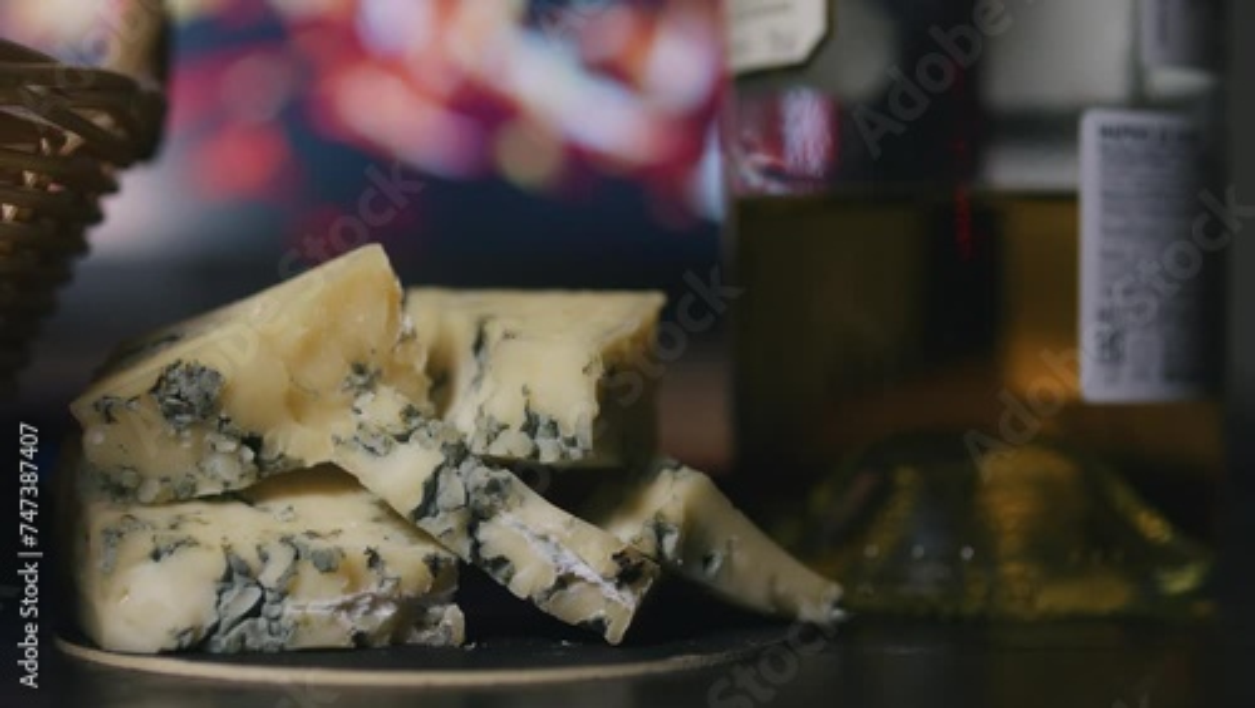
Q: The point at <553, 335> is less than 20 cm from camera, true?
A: No.
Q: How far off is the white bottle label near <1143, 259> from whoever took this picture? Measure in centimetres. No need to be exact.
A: Around 56 cm.
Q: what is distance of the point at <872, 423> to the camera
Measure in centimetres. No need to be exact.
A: Approximately 57 cm.
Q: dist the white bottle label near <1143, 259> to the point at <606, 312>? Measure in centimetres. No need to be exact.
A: Just about 10 cm.
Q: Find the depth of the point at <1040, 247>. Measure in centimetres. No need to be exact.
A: Close to 56 cm.
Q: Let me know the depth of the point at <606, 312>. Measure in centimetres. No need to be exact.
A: 53 cm, roughly.
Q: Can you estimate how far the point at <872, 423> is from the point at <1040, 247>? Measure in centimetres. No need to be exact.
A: Roughly 4 cm.
